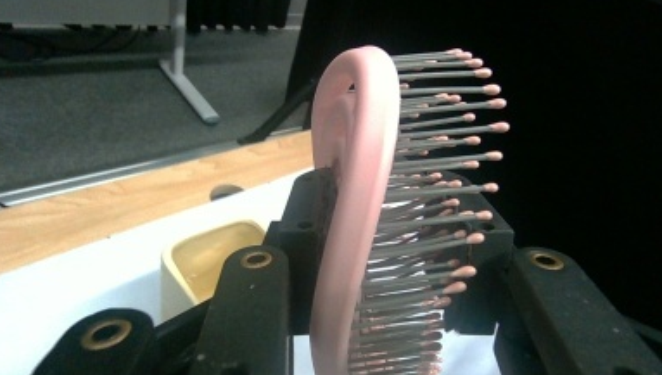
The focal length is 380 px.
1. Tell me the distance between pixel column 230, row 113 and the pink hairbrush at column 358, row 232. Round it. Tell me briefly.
Approximately 68 in.
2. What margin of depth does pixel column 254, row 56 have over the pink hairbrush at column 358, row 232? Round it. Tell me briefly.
Depth difference is 84 in.
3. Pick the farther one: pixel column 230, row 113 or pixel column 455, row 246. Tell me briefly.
Pixel column 230, row 113, I'd say.
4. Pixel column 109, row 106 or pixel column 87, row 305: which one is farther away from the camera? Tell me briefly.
It would be pixel column 109, row 106.
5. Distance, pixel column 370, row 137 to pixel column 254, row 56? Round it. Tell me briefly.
Estimated: 91 in.
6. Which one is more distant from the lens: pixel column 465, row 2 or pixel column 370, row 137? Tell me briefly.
Looks like pixel column 465, row 2.
